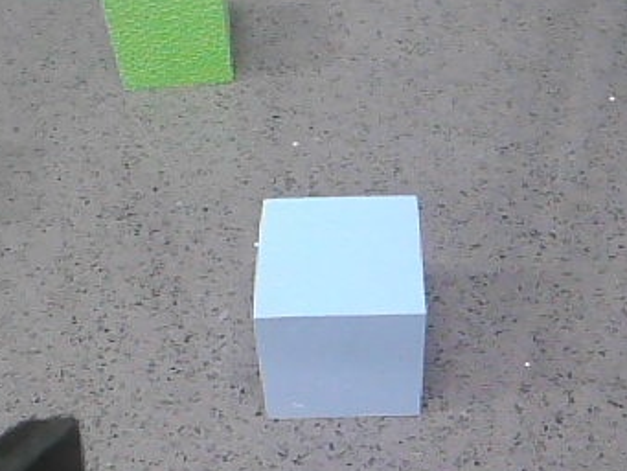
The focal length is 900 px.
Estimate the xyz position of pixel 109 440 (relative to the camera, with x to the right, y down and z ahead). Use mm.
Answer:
(-77, 78, 348)

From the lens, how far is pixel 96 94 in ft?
1.687

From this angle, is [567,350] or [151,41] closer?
[567,350]

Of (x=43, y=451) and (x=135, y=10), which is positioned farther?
(x=135, y=10)

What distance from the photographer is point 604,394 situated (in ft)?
1.143

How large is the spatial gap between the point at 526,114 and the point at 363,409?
8.36 inches

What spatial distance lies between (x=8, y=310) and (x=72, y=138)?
12.0 centimetres

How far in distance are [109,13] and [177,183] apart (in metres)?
0.099

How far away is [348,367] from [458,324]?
0.073 m

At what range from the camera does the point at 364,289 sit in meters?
0.314

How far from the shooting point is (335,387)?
335mm

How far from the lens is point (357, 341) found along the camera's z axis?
0.316 meters

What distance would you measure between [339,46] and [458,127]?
10.3 cm

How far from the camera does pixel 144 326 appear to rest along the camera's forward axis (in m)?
0.388

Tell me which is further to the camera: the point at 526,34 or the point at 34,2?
the point at 34,2

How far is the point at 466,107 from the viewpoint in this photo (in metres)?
0.490

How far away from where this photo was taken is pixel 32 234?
43.4 centimetres

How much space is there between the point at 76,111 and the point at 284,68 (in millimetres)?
117

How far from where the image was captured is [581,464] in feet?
1.073

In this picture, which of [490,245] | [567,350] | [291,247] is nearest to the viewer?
[291,247]

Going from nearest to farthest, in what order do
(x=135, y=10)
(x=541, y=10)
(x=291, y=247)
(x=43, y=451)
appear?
(x=43, y=451), (x=291, y=247), (x=135, y=10), (x=541, y=10)

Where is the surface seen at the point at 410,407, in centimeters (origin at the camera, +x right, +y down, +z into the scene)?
(3.8, 6.6, 34.4)

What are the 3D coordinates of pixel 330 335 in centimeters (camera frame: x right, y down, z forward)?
(0.6, 3.5, 31.4)
